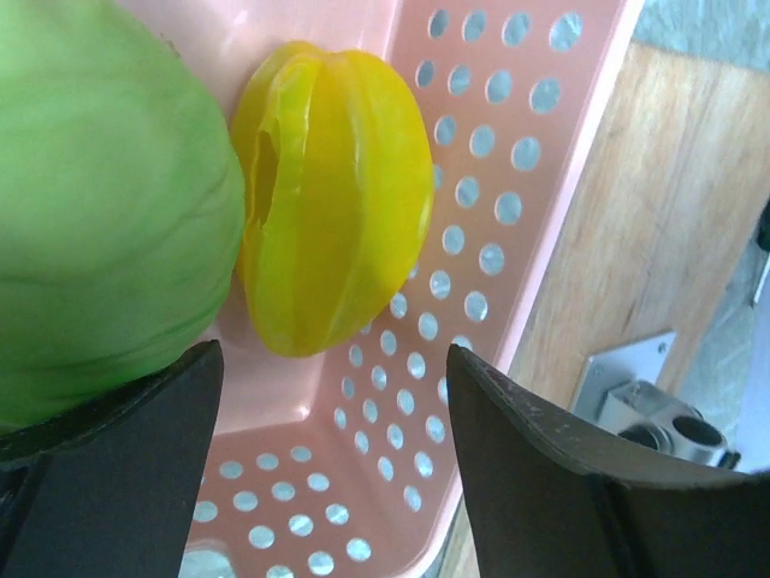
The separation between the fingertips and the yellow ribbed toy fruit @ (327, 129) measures 6cm.
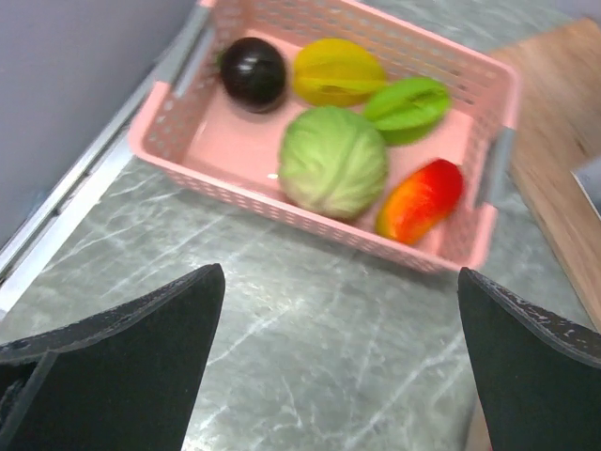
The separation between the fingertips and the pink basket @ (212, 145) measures 30cm.
